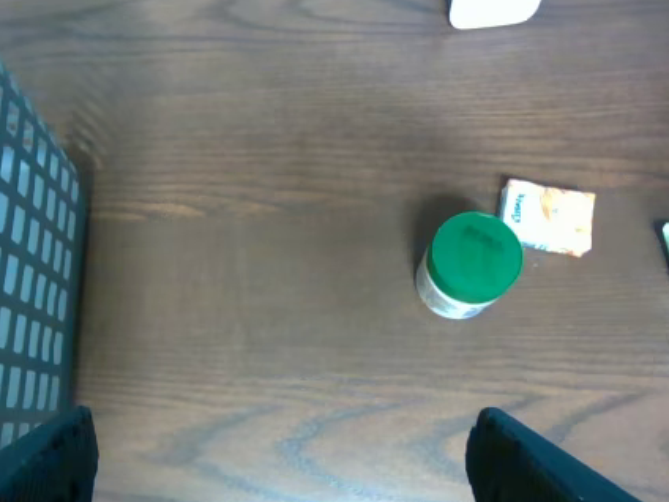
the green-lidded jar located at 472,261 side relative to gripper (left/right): right
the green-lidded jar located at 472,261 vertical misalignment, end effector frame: 9.6 cm down
